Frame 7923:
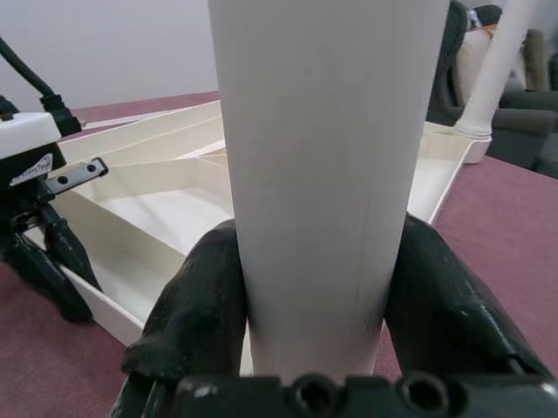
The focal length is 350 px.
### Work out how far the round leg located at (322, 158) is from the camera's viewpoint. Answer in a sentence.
The round leg located at (322, 158) has a depth from the camera of 5.7 centimeters.

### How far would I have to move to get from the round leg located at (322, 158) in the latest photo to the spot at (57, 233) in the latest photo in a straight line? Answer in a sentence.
The distance from the round leg located at (322, 158) in the latest photo to the spot at (57, 233) in the latest photo is 18.0 centimeters.

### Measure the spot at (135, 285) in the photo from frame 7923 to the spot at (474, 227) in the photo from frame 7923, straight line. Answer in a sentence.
The straight-line distance between the spot at (135, 285) in the photo from frame 7923 and the spot at (474, 227) in the photo from frame 7923 is 27.8 centimeters.

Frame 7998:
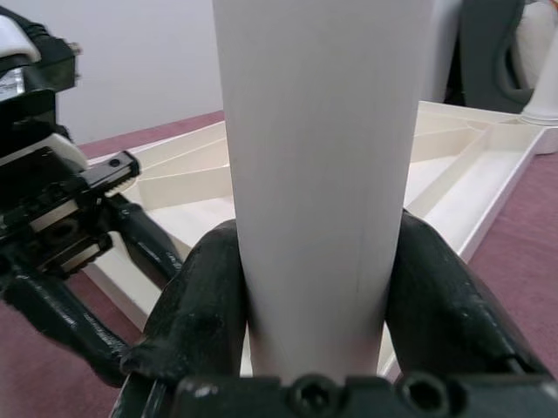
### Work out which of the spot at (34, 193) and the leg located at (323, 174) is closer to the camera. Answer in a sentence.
Of the spot at (34, 193) and the leg located at (323, 174), the camera is closer to the leg located at (323, 174).

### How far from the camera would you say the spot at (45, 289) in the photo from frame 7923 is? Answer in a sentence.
The depth of the spot at (45, 289) in the photo from frame 7923 is 18.0 centimeters.

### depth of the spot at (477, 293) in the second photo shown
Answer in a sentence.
The estimated depth of the spot at (477, 293) in the second photo shown from the camera is 6.1 centimeters.

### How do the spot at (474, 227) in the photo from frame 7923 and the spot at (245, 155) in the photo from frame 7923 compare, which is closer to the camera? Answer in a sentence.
Of the spot at (474, 227) in the photo from frame 7923 and the spot at (245, 155) in the photo from frame 7923, the one in front from the camera's view is the spot at (245, 155) in the photo from frame 7923.

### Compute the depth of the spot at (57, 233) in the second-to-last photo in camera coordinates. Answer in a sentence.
The distance from the camera to the spot at (57, 233) in the second-to-last photo is 18.6 centimeters.

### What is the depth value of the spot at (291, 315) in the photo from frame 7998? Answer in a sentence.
The range from the camera to the spot at (291, 315) in the photo from frame 7998 is 7.2 centimeters.

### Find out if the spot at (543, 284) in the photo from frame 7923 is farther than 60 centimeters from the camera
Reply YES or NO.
NO.

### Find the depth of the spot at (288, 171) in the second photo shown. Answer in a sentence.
The distance between the lens and the spot at (288, 171) in the second photo shown is 6.1 centimeters.

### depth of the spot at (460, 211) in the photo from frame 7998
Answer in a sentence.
The picture puts the spot at (460, 211) in the photo from frame 7998 at a depth of 28.5 centimeters.

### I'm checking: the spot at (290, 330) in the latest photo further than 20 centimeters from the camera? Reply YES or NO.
NO.

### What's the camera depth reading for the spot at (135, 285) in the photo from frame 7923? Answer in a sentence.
The spot at (135, 285) in the photo from frame 7923 has a depth from the camera of 21.9 centimeters.

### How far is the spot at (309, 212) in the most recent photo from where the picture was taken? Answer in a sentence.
The spot at (309, 212) in the most recent photo has a depth from the camera of 6.2 centimeters.

